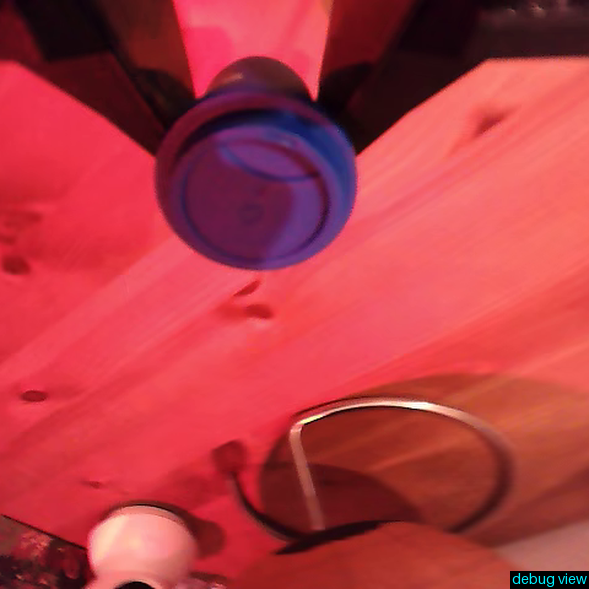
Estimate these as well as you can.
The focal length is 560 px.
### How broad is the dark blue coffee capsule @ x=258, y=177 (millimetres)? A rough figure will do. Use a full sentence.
The width across the dark blue coffee capsule @ x=258, y=177 works out to 32 mm.

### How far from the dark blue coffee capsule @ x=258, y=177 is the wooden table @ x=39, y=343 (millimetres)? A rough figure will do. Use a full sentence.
Measured point to point, the wooden table @ x=39, y=343 and the dark blue coffee capsule @ x=258, y=177 are 272 mm apart.

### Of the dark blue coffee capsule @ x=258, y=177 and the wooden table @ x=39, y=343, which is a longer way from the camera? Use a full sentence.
Between the wooden table @ x=39, y=343 and the dark blue coffee capsule @ x=258, y=177, the one that lies farther from the camera is the wooden table.

